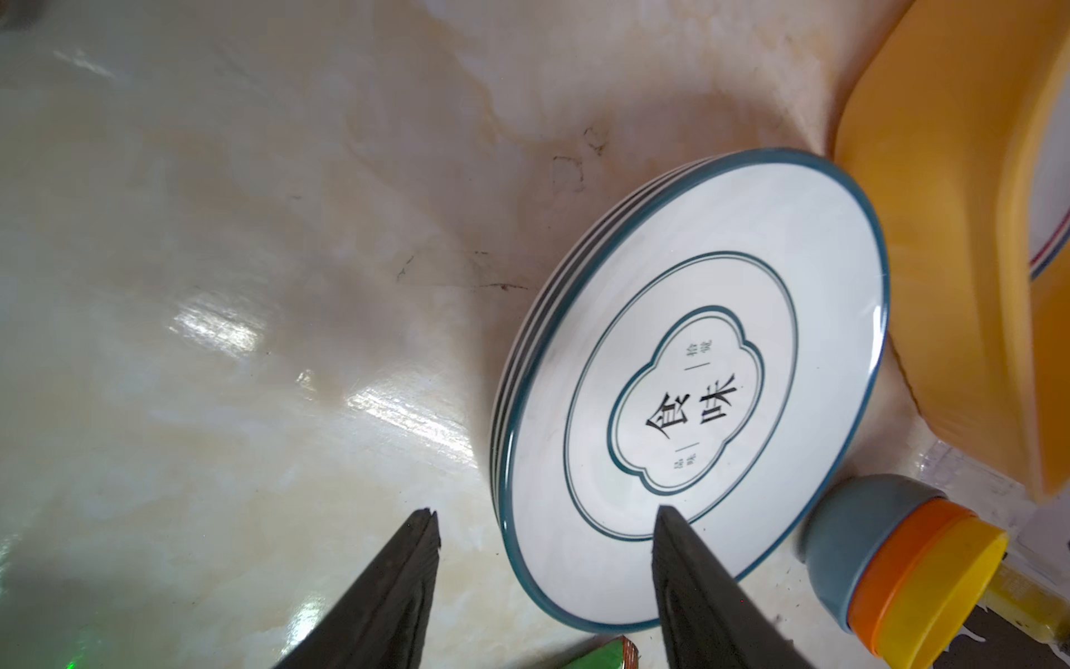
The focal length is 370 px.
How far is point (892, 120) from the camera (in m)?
0.151
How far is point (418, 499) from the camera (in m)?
0.151
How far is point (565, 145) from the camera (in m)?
0.132
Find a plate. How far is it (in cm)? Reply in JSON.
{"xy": [689, 374], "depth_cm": 16.5}
